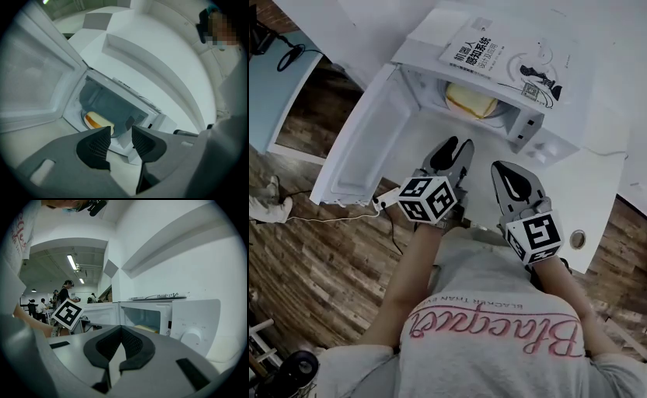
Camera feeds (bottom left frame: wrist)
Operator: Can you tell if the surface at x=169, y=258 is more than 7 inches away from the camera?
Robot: Yes.
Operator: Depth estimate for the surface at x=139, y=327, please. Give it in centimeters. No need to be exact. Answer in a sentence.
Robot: From the viewpoint of this photo, the surface at x=139, y=327 is 33 centimeters away.
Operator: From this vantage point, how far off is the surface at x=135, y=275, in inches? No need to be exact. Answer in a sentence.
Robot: Along the camera's viewing axis, the surface at x=135, y=275 is 30 inches out.
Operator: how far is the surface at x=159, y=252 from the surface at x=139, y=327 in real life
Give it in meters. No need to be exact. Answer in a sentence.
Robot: As the crow flies, the surface at x=139, y=327 to the surface at x=159, y=252 is 0.67 meters.
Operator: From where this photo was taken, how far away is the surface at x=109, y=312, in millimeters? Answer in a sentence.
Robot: Seen from the camera, the surface at x=109, y=312 lies at a depth of 386 millimeters.
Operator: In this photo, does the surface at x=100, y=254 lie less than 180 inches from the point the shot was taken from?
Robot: Yes.
